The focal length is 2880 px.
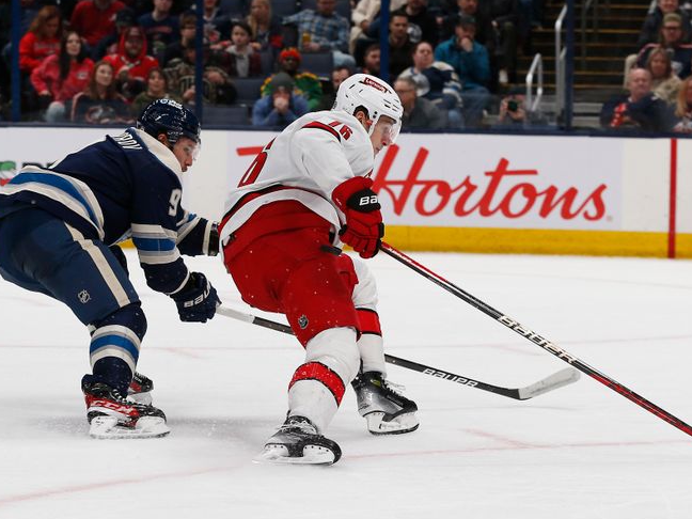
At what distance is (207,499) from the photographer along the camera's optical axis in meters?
6.45

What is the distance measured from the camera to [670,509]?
6.41 m

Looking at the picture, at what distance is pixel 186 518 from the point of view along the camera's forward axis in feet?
20.0

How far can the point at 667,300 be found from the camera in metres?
14.6

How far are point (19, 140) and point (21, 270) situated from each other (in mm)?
10622

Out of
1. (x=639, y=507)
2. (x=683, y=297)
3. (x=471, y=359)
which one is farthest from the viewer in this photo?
(x=683, y=297)

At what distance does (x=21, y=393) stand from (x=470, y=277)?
7272 millimetres

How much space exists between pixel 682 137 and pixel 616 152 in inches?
17.1

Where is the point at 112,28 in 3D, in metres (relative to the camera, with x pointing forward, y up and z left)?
(19.60, 1.57, 1.59)

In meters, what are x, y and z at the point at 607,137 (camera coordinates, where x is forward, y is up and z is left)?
(18.53, 0.79, -1.68)

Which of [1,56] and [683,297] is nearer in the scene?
[683,297]

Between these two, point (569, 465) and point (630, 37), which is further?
point (630, 37)

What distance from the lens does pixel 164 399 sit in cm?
913

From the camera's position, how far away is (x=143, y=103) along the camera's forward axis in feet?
62.9

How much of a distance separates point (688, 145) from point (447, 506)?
12153mm

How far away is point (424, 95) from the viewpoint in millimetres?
18833

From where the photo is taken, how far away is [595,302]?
14.4 m

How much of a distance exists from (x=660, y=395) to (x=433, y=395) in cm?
75

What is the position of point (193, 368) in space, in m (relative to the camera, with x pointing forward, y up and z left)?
(10.30, -0.39, 0.54)

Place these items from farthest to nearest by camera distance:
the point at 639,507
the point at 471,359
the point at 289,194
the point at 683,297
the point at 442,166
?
the point at 442,166, the point at 683,297, the point at 471,359, the point at 289,194, the point at 639,507

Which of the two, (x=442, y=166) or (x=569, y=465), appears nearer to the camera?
(x=569, y=465)

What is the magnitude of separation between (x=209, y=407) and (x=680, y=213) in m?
9.96

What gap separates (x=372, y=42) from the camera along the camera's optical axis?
19.2 m
